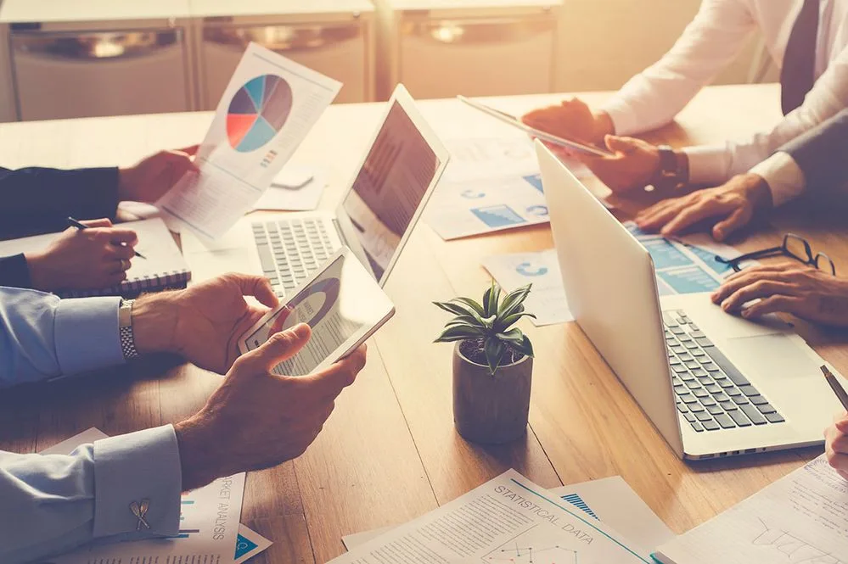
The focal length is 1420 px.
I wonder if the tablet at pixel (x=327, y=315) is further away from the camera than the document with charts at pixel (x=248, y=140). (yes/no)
no

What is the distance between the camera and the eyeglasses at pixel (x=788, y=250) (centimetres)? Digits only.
168.8

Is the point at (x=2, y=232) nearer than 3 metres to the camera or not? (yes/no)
yes

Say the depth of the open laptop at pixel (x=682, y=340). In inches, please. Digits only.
57.3

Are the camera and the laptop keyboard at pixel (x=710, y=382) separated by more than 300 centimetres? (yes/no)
no

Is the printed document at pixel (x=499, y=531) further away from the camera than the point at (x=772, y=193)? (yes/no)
no

